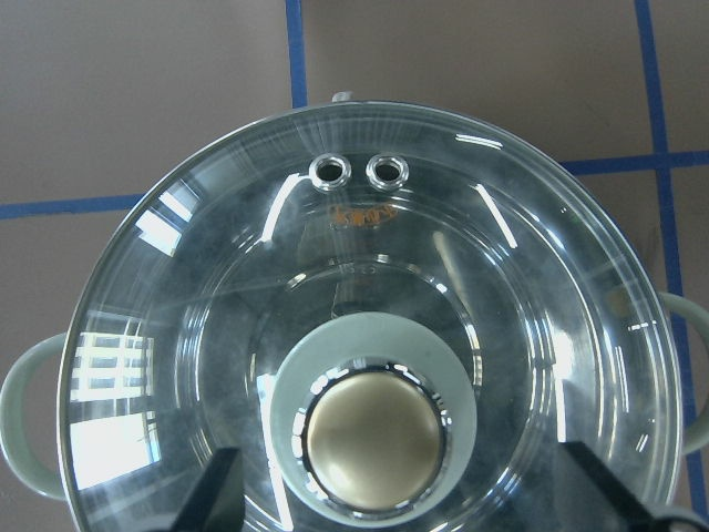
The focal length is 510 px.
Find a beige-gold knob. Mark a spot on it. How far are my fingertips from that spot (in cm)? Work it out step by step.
Where the fingertips would meet: at (395, 455), depth ≈ 16.0 cm
Beige-gold knob: at (373, 437), depth ≈ 14.0 cm
Forward = object depth − fingertip depth = 14.0 − 16.0 = -2.0 cm
Right of the fingertips ≈ -0.7 cm
Down from the fingertips ≈ -1.2 cm
Total distance = √(forward² + right² + down²) = √((-2.0)² + (-0.7)² + (-1.2)²) = 2.4 cm
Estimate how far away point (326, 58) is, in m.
0.35
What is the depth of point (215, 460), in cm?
13.4
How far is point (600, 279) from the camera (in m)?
0.20
